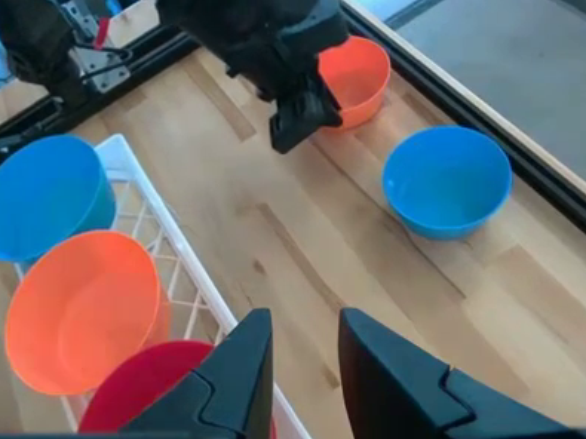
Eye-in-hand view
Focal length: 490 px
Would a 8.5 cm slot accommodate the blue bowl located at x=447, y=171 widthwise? No.
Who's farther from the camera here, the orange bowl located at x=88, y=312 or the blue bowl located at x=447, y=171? The blue bowl.
